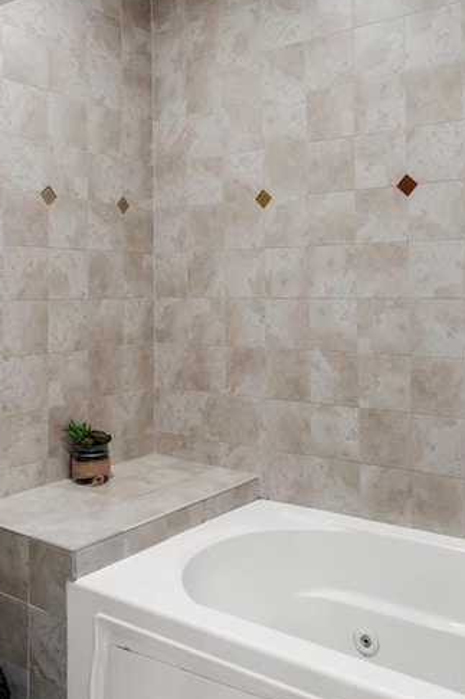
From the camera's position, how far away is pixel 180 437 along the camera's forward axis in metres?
2.81

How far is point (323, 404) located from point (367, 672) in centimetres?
106

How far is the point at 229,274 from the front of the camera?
2.62 m

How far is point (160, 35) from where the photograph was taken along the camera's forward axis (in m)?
2.77

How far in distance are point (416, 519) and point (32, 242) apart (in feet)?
4.98

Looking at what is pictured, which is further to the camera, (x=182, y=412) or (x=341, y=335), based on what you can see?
(x=182, y=412)

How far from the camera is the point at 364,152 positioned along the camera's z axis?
2268 millimetres

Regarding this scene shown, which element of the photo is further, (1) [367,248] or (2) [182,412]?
(2) [182,412]

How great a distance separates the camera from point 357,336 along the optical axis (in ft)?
7.63

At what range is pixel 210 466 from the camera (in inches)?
107

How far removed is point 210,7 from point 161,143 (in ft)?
1.75

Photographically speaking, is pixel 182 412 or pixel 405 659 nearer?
pixel 405 659

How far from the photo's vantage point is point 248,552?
7.40 ft

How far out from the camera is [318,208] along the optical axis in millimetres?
2375

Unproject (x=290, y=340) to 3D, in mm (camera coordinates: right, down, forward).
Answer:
(198, -34, 2476)

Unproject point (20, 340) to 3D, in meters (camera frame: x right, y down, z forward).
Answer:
(-0.69, -0.03, 2.35)

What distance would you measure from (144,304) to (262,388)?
2.00 feet

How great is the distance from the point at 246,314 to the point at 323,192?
1.70 feet

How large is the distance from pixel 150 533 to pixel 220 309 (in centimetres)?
89

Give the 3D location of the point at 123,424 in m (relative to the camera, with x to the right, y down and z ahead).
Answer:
(-0.42, 0.28, 2.76)

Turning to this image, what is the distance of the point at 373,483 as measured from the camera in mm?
2333
